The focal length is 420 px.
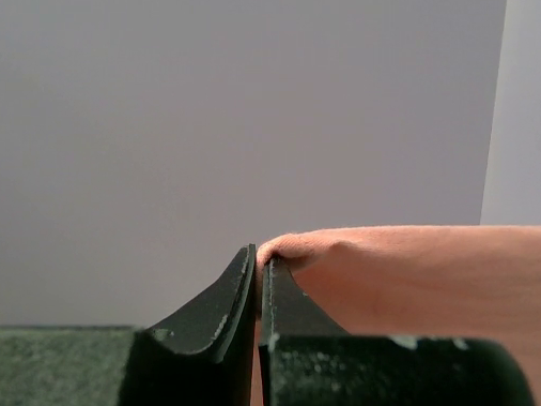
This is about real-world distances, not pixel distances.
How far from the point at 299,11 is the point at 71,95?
390 millimetres

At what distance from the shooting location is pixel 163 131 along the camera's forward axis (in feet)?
2.225

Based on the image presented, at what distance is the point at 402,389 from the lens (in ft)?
0.099

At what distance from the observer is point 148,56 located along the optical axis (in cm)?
63.1

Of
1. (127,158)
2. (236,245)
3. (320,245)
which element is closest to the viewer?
(320,245)

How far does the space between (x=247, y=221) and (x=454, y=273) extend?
0.662m

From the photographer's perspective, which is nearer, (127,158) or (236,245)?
(127,158)

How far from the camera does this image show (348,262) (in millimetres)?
134

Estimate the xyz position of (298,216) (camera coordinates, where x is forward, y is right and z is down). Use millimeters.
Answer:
(845, 57, 28)

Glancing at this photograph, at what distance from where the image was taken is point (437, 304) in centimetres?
15.8

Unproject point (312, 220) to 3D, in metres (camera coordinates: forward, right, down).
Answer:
(0.861, 0.087, 0.035)

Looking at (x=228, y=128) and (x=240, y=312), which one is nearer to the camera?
(x=240, y=312)

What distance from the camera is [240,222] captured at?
31.20 inches

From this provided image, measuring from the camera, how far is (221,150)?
731 mm

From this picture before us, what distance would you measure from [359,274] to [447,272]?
32 mm

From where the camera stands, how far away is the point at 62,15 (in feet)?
1.877

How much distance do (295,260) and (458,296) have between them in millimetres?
71

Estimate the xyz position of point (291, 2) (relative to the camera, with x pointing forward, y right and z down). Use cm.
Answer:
(69.4, 3.5, -33.3)

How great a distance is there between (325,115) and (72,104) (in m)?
0.433

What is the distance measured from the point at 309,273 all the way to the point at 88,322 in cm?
71.6

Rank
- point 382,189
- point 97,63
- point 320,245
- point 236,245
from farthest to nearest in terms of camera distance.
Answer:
point 382,189, point 236,245, point 97,63, point 320,245

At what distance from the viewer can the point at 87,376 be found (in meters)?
0.031

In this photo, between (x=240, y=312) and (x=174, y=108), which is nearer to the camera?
(x=240, y=312)
